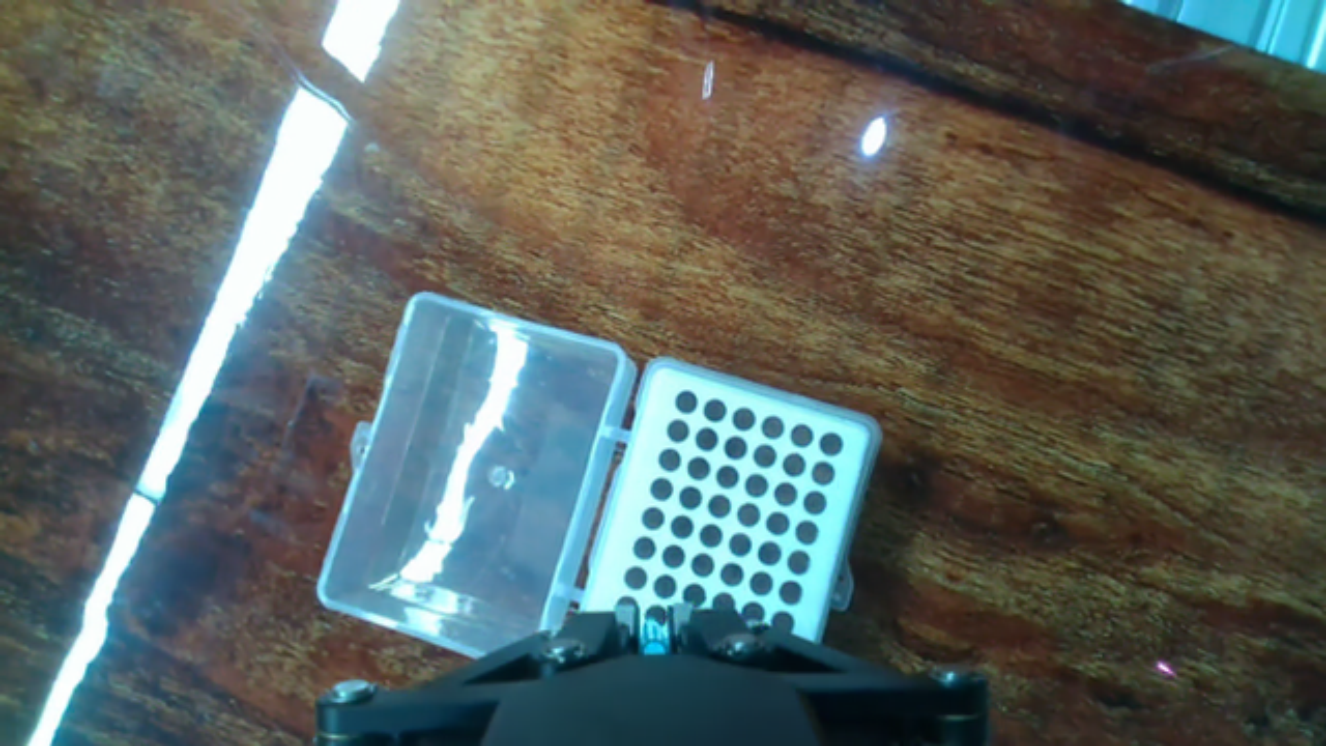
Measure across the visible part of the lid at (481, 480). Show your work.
Physical size ≈ 13.0 cm
Opposite edges: (431, 640), (530, 324)
Size in pixels = √((530 − 431)² + (640 − 324)²) = 331 px
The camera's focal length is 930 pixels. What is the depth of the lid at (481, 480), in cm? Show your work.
Depth = focal length × physical size ÷ size in pixels = 930 × 13.0 ÷ 331 = 36.5 cm
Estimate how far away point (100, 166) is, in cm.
39.4
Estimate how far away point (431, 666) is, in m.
0.375
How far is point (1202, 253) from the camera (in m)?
0.383
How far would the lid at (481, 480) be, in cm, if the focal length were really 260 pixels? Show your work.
Depth = focal length × physical size ÷ size in pixels = 260 × 13.0 ÷ 331 = 10.2 cm
